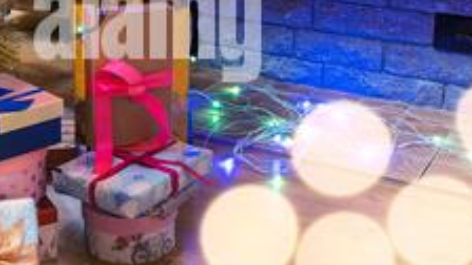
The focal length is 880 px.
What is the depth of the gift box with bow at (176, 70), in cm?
155.9
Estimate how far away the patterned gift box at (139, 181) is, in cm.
137.1
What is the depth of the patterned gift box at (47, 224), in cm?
140.7
